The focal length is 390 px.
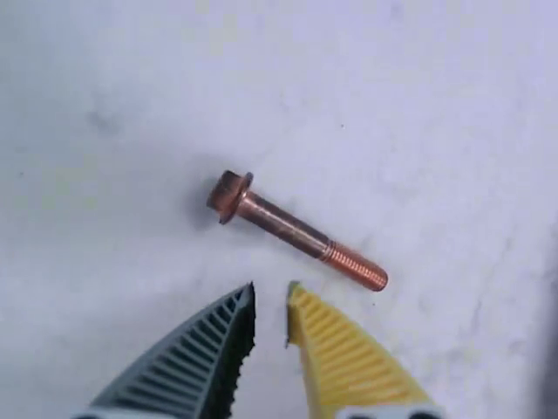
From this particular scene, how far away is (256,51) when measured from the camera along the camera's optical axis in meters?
0.14

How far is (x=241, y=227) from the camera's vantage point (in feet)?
0.50

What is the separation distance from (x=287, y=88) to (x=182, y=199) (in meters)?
0.06

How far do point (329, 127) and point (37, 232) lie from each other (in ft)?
0.37

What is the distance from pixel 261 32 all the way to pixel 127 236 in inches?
3.50

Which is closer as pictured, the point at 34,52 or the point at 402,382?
the point at 402,382

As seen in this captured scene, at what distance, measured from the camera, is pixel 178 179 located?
0.15 m

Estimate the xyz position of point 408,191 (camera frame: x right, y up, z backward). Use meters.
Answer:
(0.051, 0.007, -0.157)

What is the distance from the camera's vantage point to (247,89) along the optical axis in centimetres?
14.3

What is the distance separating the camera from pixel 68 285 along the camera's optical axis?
0.15 meters

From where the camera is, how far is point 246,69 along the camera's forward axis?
14.2 centimetres

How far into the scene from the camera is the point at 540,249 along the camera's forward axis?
168 millimetres

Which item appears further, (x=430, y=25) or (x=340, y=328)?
(x=430, y=25)

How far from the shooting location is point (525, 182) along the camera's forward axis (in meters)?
0.16

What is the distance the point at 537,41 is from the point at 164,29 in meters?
0.14

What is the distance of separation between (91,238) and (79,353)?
0.05 metres

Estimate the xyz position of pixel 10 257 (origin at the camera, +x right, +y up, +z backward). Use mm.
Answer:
(-99, -18, -144)

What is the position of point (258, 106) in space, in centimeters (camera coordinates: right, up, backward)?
(-0.8, 3.8, -14.5)

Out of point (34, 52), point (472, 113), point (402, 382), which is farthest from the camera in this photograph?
point (472, 113)

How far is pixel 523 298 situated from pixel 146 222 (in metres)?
0.16

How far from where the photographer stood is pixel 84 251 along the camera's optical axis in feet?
0.48

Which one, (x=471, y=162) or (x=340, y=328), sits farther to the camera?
(x=471, y=162)

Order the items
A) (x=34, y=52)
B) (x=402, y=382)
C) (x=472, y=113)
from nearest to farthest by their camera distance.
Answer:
(x=402, y=382) → (x=34, y=52) → (x=472, y=113)
